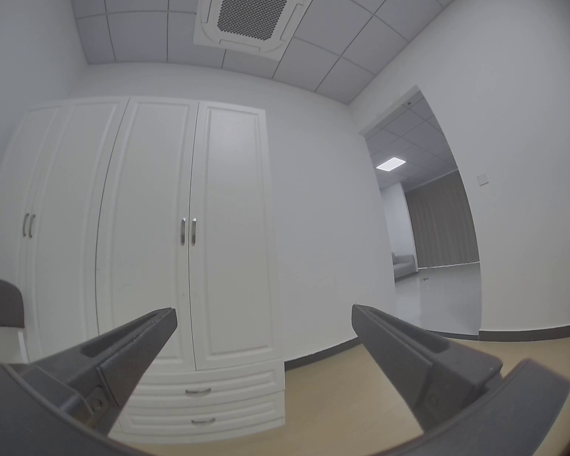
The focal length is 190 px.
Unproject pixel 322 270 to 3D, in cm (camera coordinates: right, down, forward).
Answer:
(32.8, 36.1, 164.4)

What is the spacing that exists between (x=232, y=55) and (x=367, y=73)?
164.7cm

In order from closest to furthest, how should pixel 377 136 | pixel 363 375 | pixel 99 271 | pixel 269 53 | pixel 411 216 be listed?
1. pixel 99 271
2. pixel 363 375
3. pixel 269 53
4. pixel 377 136
5. pixel 411 216

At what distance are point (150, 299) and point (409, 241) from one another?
655.5 cm

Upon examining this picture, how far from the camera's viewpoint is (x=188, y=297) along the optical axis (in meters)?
0.70

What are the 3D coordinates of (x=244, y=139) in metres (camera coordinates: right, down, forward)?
(-0.209, -0.469, 0.940)

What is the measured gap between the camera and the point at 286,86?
77.21 inches

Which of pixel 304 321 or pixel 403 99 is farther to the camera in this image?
pixel 403 99

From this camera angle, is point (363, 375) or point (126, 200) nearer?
point (126, 200)

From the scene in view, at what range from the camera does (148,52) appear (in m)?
1.15

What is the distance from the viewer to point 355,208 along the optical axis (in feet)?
6.46

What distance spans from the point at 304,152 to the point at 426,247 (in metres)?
6.90

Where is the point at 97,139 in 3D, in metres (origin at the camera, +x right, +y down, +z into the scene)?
(-0.888, -0.414, 0.590)

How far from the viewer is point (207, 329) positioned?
706mm

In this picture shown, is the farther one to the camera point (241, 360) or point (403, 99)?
point (403, 99)

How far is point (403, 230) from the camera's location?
5.66 meters

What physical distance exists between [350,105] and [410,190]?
589.5 cm

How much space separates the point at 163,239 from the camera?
2.261 feet

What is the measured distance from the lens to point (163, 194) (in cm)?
71.7

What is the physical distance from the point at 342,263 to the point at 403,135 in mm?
3142

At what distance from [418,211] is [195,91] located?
784.2cm

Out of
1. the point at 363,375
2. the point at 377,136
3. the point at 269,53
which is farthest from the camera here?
the point at 377,136

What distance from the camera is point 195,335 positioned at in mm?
678
